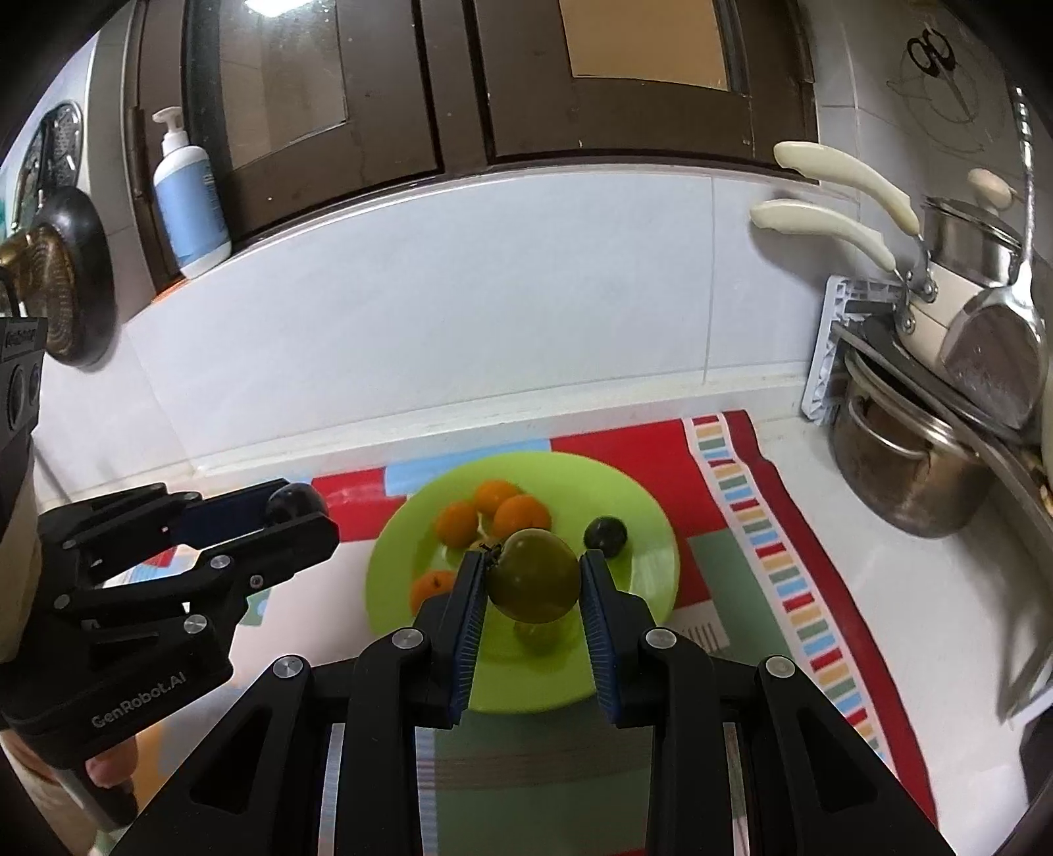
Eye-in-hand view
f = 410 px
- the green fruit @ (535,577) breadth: 2.5 centimetres
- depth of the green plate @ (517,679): 20.6 centimetres
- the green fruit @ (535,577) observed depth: 10.7 centimetres
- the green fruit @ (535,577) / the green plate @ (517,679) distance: 13.7 centimetres
